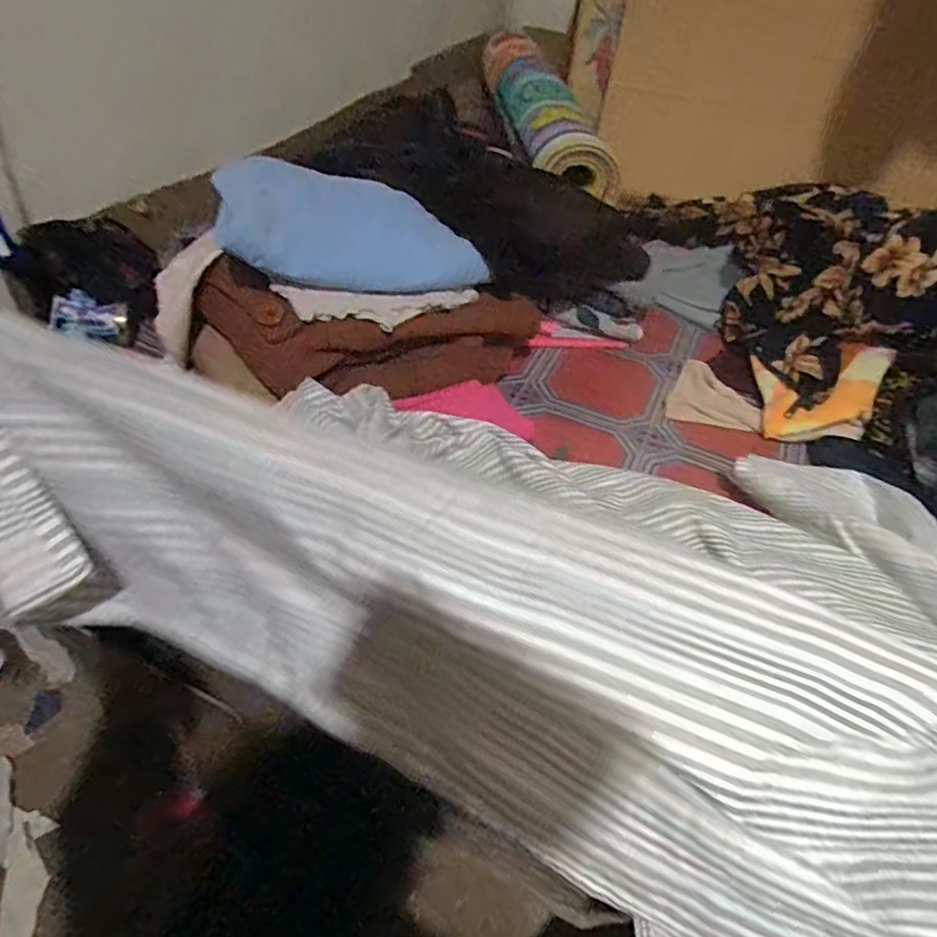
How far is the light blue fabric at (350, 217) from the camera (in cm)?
64.0
